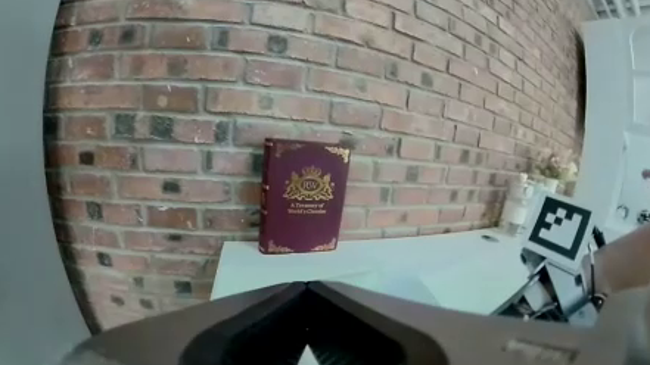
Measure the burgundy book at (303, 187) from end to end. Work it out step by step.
Physical size ~ 21.4 cm
Endpoints: (297, 252), (308, 142)
Apparent size = sqrt((308 - 297)**2 + (252 - 142)**2) = 111 px
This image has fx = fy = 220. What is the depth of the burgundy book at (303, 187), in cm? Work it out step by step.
Depth = focal length * physical size / apparent size = 220 * 21.4 / 111 = 42.4 cm
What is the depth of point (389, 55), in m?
0.44
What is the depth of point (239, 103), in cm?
39.6
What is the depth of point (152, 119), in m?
0.36
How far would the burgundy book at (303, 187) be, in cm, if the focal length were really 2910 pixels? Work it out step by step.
Depth = focal length * physical size / apparent size = 2910 * 21.4 / 111 = 561.0 cm
